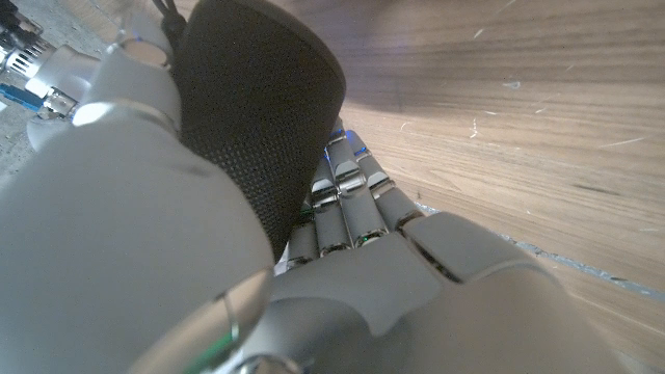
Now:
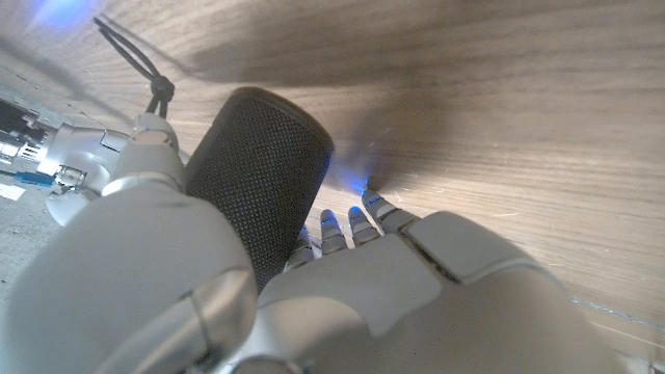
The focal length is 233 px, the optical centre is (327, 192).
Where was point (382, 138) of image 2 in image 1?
[499, 18]
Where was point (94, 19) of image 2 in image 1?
out of view
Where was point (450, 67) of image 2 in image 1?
out of view
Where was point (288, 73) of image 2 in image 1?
out of view
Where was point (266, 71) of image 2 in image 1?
out of view
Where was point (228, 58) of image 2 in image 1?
out of view
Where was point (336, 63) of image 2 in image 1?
out of view
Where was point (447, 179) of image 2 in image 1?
[563, 84]
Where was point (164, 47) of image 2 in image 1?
out of view
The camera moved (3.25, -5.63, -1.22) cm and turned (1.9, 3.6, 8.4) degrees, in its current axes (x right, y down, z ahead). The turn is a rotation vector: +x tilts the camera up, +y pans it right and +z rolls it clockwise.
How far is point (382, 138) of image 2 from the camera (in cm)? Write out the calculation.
Match in image 1: (499, 18)
Lens distortion: small, but non-square pixels can throw off triangulation
Depth by eye ≈ 13.2 cm
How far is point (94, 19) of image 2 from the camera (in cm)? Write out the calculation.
Match in image 1: out of view, so can't triangulate
Depth by eye ≈ 14.1 cm
